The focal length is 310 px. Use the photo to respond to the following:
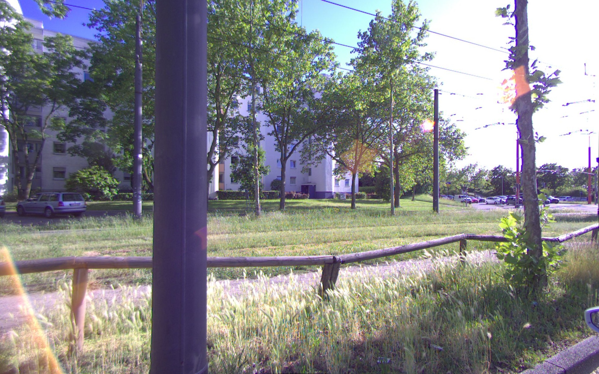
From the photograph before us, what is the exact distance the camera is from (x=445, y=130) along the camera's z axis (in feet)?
101

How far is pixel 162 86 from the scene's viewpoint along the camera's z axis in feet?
5.89

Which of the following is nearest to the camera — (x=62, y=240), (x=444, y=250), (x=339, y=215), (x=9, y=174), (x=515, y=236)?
(x=515, y=236)

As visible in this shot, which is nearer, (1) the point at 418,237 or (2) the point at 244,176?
(1) the point at 418,237

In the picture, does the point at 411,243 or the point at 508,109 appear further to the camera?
the point at 411,243

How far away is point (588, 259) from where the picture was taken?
548 centimetres

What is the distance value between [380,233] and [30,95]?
28906 mm

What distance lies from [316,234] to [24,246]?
729 centimetres

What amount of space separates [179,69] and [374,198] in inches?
1879

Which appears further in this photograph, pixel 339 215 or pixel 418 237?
pixel 339 215

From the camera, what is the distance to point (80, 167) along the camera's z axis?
118 ft

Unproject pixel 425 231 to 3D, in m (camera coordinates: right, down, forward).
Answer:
(4.32, 1.40, 10.73)

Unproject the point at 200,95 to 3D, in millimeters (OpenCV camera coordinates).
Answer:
(-696, -617, 2104)

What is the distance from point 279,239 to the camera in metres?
8.43

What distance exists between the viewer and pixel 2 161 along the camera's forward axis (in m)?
29.4

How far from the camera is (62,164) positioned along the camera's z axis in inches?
1378

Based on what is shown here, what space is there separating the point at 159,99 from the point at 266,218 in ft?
35.3

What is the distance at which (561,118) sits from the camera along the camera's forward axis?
809 inches

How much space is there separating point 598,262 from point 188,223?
35.9 feet

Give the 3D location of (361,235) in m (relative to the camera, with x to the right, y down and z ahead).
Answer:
(1.87, 1.38, 9.60)

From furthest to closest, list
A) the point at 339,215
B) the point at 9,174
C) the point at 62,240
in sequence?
the point at 9,174, the point at 339,215, the point at 62,240

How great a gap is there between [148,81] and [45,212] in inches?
822

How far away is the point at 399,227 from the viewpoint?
440 inches
